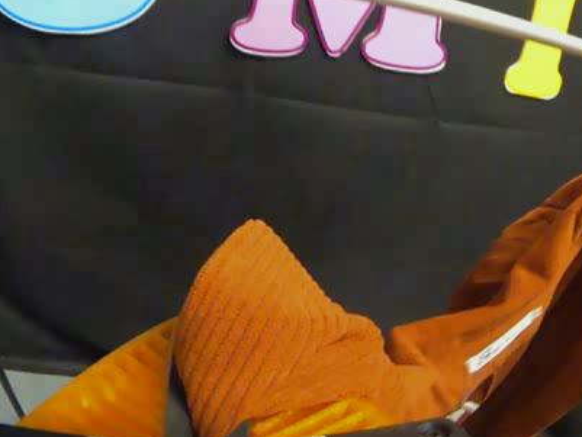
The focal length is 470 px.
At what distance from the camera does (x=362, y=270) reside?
858mm

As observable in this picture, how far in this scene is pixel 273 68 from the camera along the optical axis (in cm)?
63.1

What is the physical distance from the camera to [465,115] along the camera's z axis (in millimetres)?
717

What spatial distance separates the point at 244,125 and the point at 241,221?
7.33 inches

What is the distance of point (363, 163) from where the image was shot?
0.738 m

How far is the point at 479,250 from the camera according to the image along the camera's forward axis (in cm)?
87.7

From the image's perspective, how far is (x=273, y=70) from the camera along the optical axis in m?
0.632

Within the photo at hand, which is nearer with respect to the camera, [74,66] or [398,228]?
[74,66]

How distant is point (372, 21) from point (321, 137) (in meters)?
0.214

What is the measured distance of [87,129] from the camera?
2.089ft

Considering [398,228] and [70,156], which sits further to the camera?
[398,228]

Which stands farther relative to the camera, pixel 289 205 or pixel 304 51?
pixel 289 205

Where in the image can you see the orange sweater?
[296,330]

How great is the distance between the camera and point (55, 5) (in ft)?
1.708

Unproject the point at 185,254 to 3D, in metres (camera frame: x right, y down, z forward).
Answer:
(-0.178, 0.075, 0.784)

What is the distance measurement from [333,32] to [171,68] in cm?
24.1

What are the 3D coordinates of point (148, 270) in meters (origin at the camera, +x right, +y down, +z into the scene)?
(-0.245, 0.113, 0.795)

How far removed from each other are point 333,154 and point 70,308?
1.967ft
